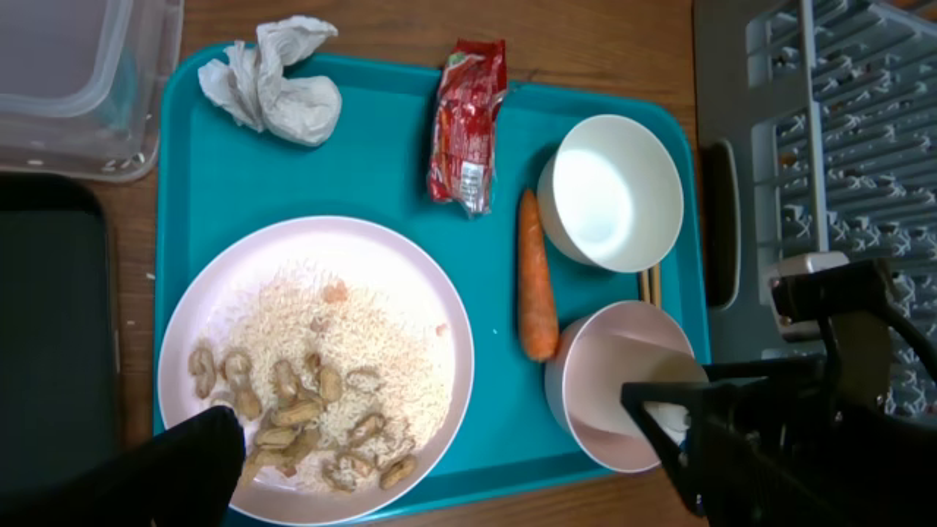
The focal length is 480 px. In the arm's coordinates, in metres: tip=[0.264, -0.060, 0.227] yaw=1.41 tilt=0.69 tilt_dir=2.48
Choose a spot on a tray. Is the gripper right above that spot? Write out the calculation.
Tray: pixel (242, 182)
Going straight down, the gripper lands at: (337, 360)
Error right in the picture ≈ -0.063 m
Error up in the picture ≈ 0.113 m
Picture right, in the arm's axes = (cos(yaw), sin(yaw)) = (cos(1.41), sin(1.41)) = (0.160, 0.987)
Picture up, in the arm's axes = (-sin(yaw), cos(yaw)) = (-0.987, 0.160)
Move = error right × picture right + error up × picture up = -0.063 × (0.160, 0.987) + 0.113 × (-0.987, 0.160) = (-0.122, -0.044) m
Target = tip + move = (0.264, -0.060) + (-0.122, -0.044) = (0.142, -0.104) m
Length of the move = √((-0.122)² + (-0.044)²) = 0.130 m
Lined up (within 0.02 m)? 0.130 ≥ 0.02, so no
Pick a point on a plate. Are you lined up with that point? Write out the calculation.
Plate: pixel (319, 246)
Going straight down, the gripper lands at: (337, 360)
Error right in the picture ≈ -0.014 m
Error up in the picture ≈ 0.073 m
Picture right, in the arm's axes = (cos(yaw), sin(yaw)) = (cos(1.41), sin(1.41)) = (0.160, 0.987)
Picture up, in the arm's axes = (-sin(yaw), cos(yaw)) = (-0.987, 0.160)
Move = error right × picture right + error up × picture up = -0.014 × (0.160, 0.987) + 0.073 × (-0.987, 0.160) = (-0.074, -0.002) m
Target = tip + move = (0.264, -0.060) + (-0.074, -0.002) = (0.190, -0.062) m
Length of the move = √((-0.074)² + (-0.002)²) = 0.074 m
Lined up (within 0.02 m)? 0.074 ≥ 0.02, so no
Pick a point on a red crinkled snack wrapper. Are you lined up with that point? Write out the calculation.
Red crinkled snack wrapper: pixel (473, 85)
Going straight down, the gripper lands at: (337, 360)
Error right in the picture ≈ 0.087 m
Error up in the picture ≈ 0.198 m
Picture right, in the arm's axes = (cos(yaw), sin(yaw)) = (cos(1.41), sin(1.41)) = (0.160, 0.987)
Picture up, in the arm's axes = (-sin(yaw), cos(yaw)) = (-0.987, 0.160)
Move = error right × picture right + error up × picture up = 0.087 × (0.160, 0.987) + 0.198 × (-0.987, 0.160) = (-0.182, 0.118) m
Target = tip + move = (0.264, -0.060) + (-0.182, 0.118) = (0.082, 0.058) m
Length of the move = √((-0.182)² + 0.118²) = 0.217 m
Lined up (within 0.02 m)? 0.217 ≥ 0.02, so no
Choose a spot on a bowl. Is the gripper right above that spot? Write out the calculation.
Bowl: pixel (609, 192)
Going straight down, the gripper lands at: (337, 360)
Error right in the picture ≈ 0.212 m
Error up in the picture ≈ 0.134 m
Picture right, in the arm's axes = (cos(yaw), sin(yaw)) = (cos(1.41), sin(1.41)) = (0.160, 0.987)
Picture up, in the arm's axes = (-sin(yaw), cos(yaw)) = (-0.987, 0.160)
Move = error right × picture right + error up × picture up = 0.212 × (0.160, 0.987) + 0.134 × (-0.987, 0.160) = (-0.098, 0.231) m
Target = tip + move = (0.264, -0.060) + (-0.098, 0.231) = (0.166, 0.171) m
Length of the move = √((-0.098)² + 0.231²) = 0.251 m
Lined up (within 0.02 m)? 0.251 ≥ 0.02, so no
